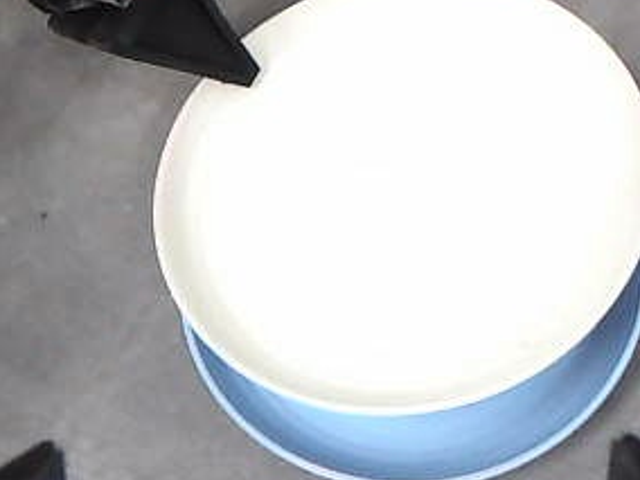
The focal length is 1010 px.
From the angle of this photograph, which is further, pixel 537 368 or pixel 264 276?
pixel 264 276

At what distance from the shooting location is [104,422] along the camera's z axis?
0.442m

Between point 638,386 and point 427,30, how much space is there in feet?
0.578

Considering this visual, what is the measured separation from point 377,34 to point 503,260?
0.117m

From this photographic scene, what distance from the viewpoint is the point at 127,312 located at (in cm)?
46.6

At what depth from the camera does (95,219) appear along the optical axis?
493 mm

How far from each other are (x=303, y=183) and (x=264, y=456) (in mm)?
117

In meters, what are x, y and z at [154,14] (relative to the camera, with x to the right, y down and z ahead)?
(-0.066, -0.090, 0.407)

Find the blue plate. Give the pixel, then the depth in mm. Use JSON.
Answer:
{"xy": [499, 422], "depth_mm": 409}

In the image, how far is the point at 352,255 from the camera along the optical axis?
16.74 inches

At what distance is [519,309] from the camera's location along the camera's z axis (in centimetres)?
40.0

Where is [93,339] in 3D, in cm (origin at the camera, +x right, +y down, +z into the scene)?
(-10.3, 4.5, 46.3)

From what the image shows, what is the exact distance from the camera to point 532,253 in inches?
16.09

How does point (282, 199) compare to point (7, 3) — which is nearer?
point (282, 199)

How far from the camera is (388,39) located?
0.448 m

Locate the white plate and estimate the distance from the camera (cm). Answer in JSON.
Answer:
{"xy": [409, 190], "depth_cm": 43.4}

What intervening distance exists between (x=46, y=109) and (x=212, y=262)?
0.542 ft

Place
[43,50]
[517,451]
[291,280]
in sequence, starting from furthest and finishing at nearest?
[43,50] > [291,280] > [517,451]

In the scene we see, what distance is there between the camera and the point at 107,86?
53.5 cm
